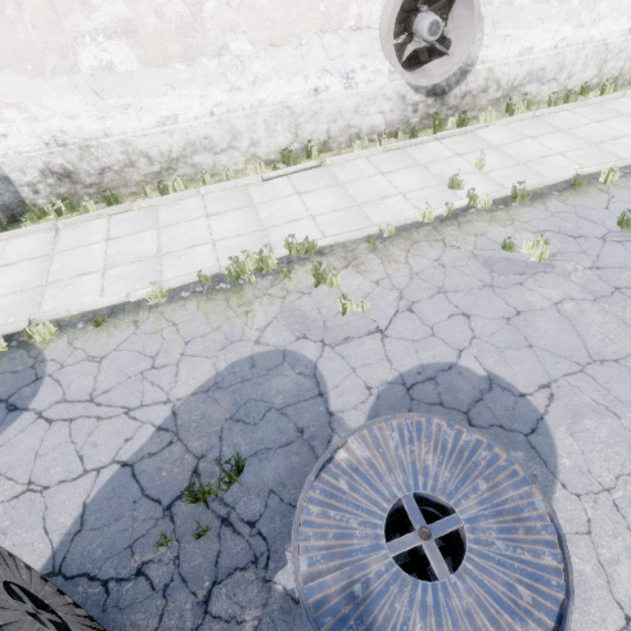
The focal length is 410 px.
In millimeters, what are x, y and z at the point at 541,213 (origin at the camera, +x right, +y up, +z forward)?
(4292, 1936, 7496)

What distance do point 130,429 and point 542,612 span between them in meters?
4.57

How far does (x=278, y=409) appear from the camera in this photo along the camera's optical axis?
5226 millimetres

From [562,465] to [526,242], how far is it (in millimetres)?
3982

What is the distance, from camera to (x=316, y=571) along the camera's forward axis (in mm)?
3203

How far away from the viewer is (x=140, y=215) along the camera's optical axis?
8.94 meters

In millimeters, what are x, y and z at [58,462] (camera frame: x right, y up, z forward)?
(-3004, -1701, 5080)

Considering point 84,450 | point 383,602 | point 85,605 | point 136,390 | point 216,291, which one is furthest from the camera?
point 216,291

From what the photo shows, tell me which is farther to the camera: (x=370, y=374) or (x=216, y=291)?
(x=216, y=291)

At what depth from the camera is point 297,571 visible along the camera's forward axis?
320cm

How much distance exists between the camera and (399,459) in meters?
3.70

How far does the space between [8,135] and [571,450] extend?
1074 centimetres

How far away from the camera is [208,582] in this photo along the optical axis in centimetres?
403

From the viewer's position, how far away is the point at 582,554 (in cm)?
379

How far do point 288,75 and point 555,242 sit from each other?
6.50 metres

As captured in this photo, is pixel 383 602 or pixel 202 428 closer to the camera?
pixel 383 602

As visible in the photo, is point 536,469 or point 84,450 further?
point 84,450

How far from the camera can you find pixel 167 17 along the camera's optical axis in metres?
7.54

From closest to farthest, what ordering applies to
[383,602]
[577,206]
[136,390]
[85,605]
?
[383,602] → [85,605] → [136,390] → [577,206]

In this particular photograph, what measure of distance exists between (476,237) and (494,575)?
556 cm

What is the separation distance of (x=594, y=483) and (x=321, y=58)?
909 cm

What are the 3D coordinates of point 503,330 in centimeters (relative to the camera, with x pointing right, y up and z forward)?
(265, -20, 568)

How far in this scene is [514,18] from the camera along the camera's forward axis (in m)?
9.33
